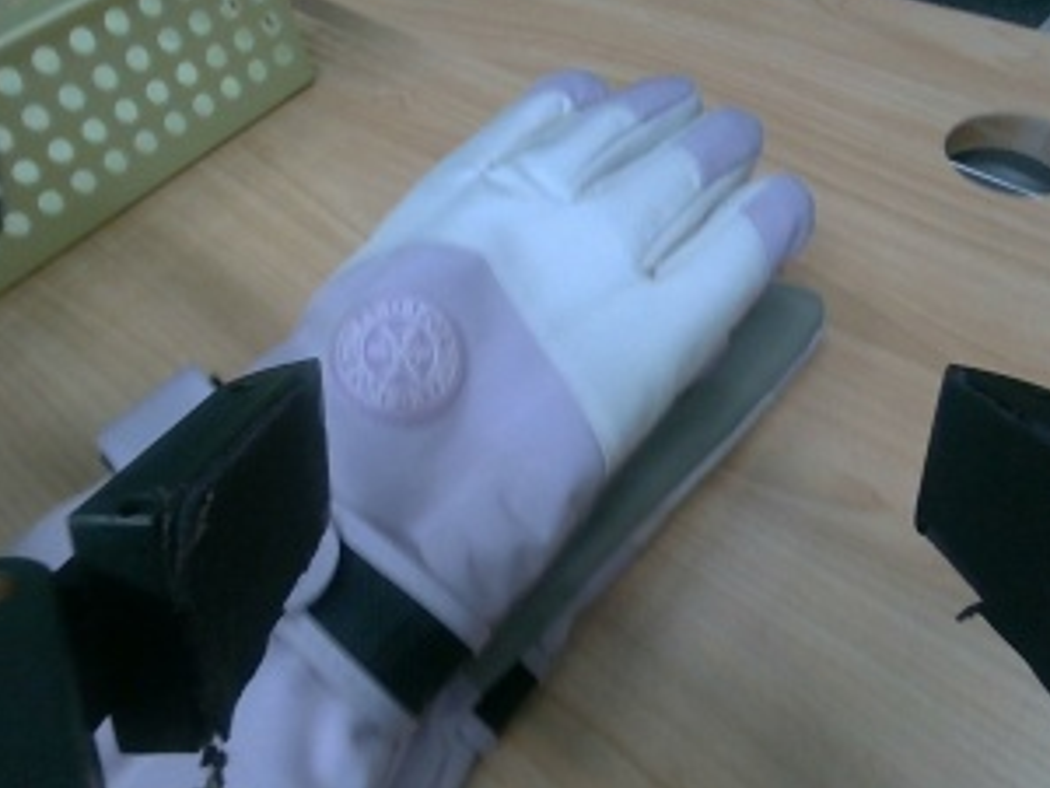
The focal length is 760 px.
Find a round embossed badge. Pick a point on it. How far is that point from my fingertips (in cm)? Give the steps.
Where the fingertips would meet: pixel (608, 415), depth ≈ 11.2 cm
Round embossed badge: pixel (400, 355), depth ≈ 17.0 cm
Ahead = object depth - fingertip depth = 17.0 - 11.2 = 5.8 cm
Right of the fingertips ≈ -4.2 cm
Down from the fingertips ≈ -1.0 cm
Distance = √(ahead² + right² + down²) = √(5.8² + (-4.2)² + (-1.0)²) = 7.2 cm
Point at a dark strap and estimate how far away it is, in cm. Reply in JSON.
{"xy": [379, 625], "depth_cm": 14.2}
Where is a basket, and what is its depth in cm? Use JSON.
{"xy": [71, 110], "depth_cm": 28.8}
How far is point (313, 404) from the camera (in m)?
0.088
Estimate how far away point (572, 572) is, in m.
0.192
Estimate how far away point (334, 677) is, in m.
0.139
